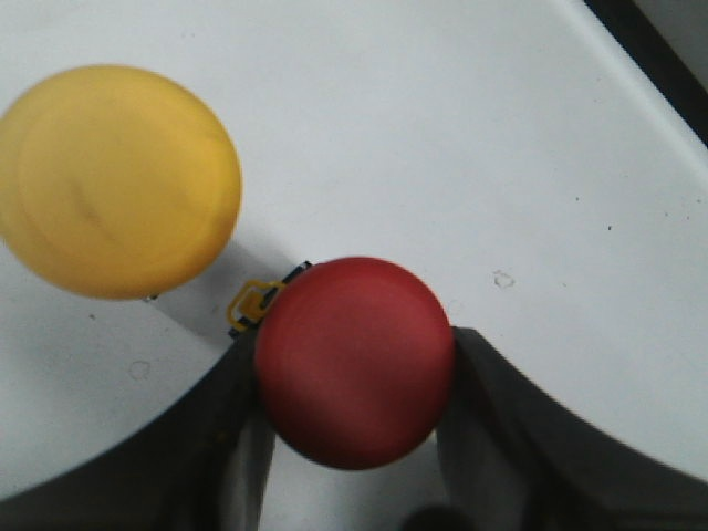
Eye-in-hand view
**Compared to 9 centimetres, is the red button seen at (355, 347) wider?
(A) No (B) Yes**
(A)

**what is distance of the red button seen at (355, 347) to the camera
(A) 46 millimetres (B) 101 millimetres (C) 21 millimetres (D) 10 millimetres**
(B)

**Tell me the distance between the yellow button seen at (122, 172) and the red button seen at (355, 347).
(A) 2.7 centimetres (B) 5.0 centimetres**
(B)

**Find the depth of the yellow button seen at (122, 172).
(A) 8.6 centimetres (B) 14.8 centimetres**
(A)

